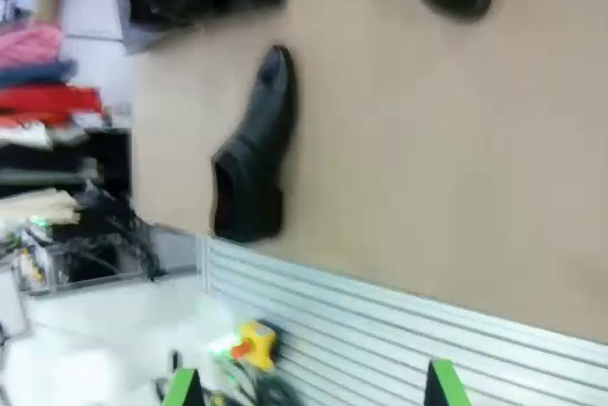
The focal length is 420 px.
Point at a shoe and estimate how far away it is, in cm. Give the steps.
Position in the image: (246, 209)
Opposite edges: (240, 242), (265, 55)
Span in pixels = sqrt((265 - 240)^2 + (242 - 55)^2) = 189 px
Actual span ≈ 25.7 cm
Distance = focal length * actual span / span in pixels = 420 * 25.7 / 189 = 57.1 cm
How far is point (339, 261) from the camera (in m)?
0.537
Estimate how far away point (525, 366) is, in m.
0.505
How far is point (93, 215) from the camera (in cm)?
262.9
